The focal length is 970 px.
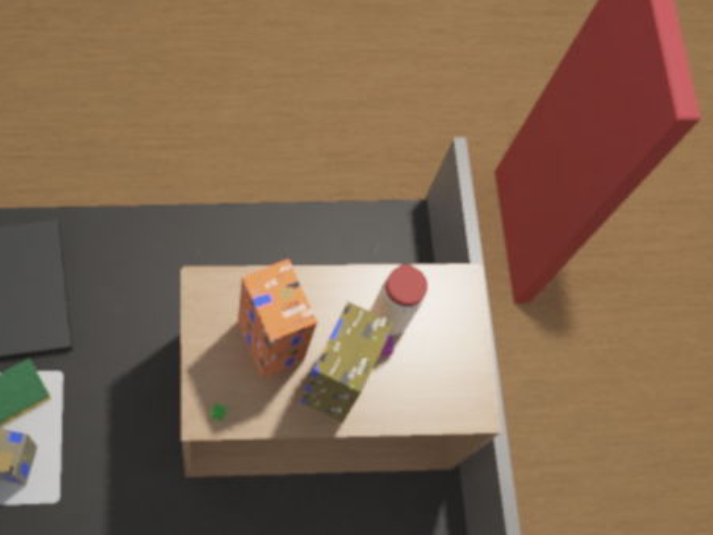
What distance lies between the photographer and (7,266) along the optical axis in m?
1.615

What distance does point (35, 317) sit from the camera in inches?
62.56

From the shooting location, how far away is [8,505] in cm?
148.9

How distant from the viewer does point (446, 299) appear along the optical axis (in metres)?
1.423

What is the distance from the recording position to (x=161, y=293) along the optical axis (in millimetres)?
1661

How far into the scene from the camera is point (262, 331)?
121.1cm

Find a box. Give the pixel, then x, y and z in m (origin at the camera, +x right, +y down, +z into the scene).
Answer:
[276, 318], at (-0.100, 0.064, 1.191)

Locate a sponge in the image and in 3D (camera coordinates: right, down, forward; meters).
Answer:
(8, 395), at (-0.565, 0.208, 1.527)

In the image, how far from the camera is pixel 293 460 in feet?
5.183

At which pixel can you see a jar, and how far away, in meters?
(400,296), 1.273 meters

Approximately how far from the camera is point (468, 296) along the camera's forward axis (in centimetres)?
143.1
